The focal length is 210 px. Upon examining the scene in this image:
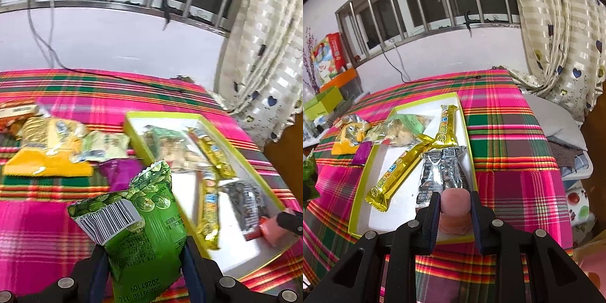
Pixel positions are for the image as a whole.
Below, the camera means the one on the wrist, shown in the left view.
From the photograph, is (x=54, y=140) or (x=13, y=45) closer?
(x=54, y=140)

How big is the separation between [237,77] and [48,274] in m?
0.86

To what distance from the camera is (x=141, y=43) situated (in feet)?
2.40

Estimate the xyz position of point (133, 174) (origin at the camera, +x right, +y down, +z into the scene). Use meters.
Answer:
(-0.020, 0.025, 0.233)

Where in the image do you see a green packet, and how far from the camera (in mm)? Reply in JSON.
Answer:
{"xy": [145, 233], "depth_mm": 96}

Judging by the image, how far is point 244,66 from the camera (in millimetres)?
750

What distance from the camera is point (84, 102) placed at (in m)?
0.41

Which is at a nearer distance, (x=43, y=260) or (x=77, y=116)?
(x=43, y=260)

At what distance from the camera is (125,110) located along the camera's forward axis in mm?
419

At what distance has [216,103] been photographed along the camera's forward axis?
60.1 centimetres

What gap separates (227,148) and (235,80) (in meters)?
0.56

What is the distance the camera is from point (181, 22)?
705 millimetres

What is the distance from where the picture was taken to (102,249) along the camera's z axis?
0.306 ft

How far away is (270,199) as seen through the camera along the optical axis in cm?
26.7

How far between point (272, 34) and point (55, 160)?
0.87 m

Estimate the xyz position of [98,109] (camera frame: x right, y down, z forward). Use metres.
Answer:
(-0.101, -0.084, 0.401)

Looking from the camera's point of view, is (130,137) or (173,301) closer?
(173,301)

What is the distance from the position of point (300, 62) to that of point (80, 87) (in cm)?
87.1
